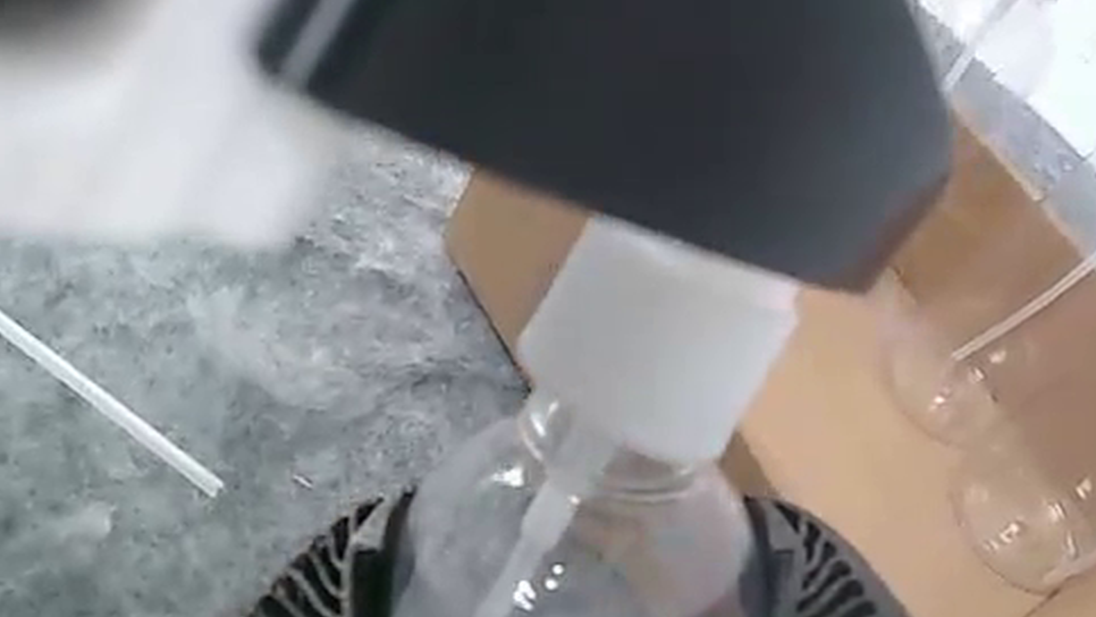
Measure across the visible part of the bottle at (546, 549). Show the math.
Actual span ≈ 4.0 cm
Edges: (410, 513), (754, 605)
Span in the image = √((754 - 410)² + (605 - 513)²) = 356 px
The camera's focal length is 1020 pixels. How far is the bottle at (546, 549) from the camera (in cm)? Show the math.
Depth = focal length × actual span / span in the image = 1020 × 4.0 / 356 = 11.5 cm
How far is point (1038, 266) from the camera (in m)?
0.30
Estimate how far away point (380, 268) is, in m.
0.25
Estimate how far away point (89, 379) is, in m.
0.20
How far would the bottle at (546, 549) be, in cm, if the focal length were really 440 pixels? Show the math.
Depth = focal length × actual span / span in the image = 440 × 4.0 / 356 = 4.9 cm
